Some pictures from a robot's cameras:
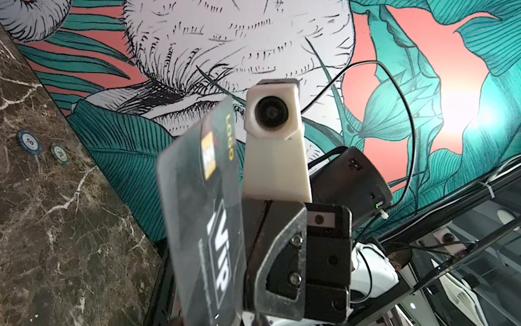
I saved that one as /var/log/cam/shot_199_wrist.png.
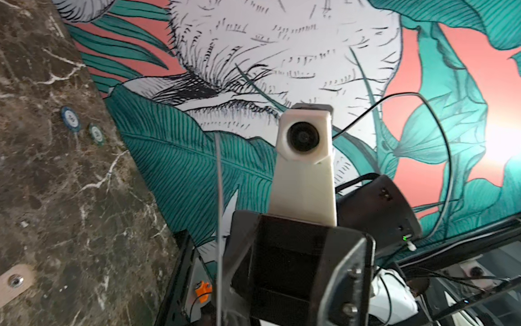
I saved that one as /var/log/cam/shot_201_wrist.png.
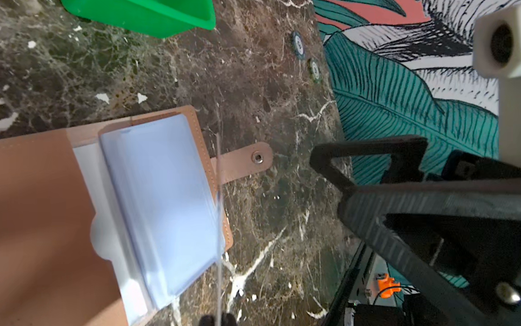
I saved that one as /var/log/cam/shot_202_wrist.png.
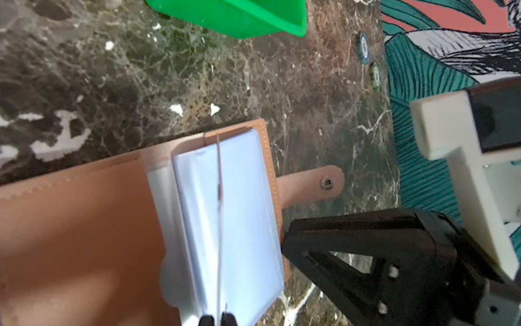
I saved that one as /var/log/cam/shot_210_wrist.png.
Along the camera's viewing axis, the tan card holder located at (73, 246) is 9 centimetres out.
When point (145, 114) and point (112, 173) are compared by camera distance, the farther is point (145, 114).
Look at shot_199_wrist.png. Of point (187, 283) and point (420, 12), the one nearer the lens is point (187, 283).
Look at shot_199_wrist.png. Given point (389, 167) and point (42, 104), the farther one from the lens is point (389, 167).
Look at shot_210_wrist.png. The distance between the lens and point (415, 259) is 17 centimetres.
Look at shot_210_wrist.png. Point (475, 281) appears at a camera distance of 15 centimetres.
